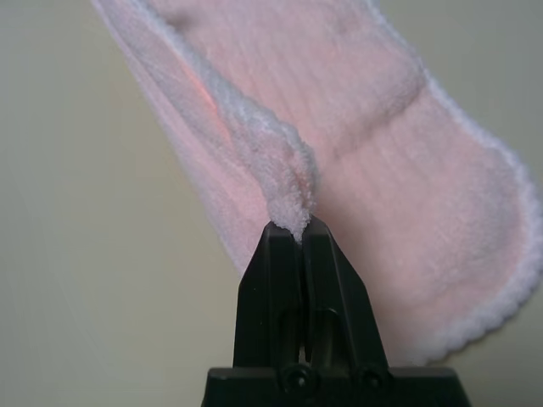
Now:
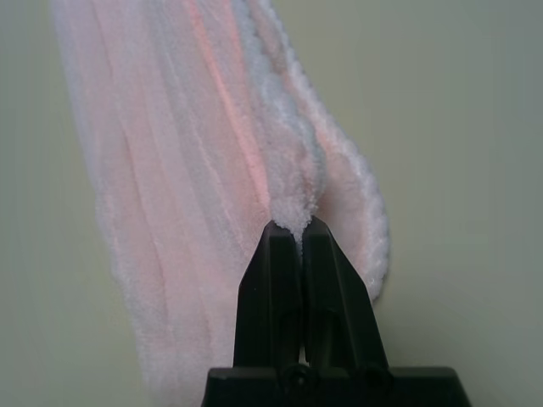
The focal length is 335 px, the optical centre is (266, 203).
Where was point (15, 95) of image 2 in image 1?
[14, 249]
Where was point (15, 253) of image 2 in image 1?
[26, 394]
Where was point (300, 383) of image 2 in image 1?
on the gripper
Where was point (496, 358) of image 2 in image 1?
out of view
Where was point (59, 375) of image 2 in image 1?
out of view
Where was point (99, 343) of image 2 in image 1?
out of view
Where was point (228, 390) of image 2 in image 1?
on the gripper
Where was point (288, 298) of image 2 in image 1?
on the gripper
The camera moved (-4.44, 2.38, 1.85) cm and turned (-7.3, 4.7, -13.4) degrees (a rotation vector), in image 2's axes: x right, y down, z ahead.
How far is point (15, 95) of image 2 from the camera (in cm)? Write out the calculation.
Same point in image 1: (14, 249)
Lens distortion: small
With the camera's turn undone = (14, 249) rotated by (7.3, -4.7, 13.4) degrees = (-31, 141)
Disparity in x = -31 - 15 = -46 px
Pixels from centre = -31 - 266 = -297 px
Depth = (focal length * move right - pixels from centre * move ahead) / disparity = (335 * (-4.44) - (-297) * 1.85) / (-46) = (-1487.4 - (-549.45)) / (-46) = -937.95 / (-46) = 20.4 cm
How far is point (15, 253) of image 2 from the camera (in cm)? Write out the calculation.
Same point in image 1: (26, 394)
Lens distortion: small
With the camera's turn undone = (26, 394) rotated by (7.3, -4.7, 13.4) degrees = (-38, 289)
Disparity in x = -38 - 15 = -53 px
Pixels from centre = -38 - 266 = -304 px
Depth = (focal length * move right - pixels from centre * move ahead) / disparity = (335 * (-4.44) - (-304) * 1.85) / (-53) = (-1487.4 - (-562.4)) / (-53) = -925 / (-53) = 17.5 cm
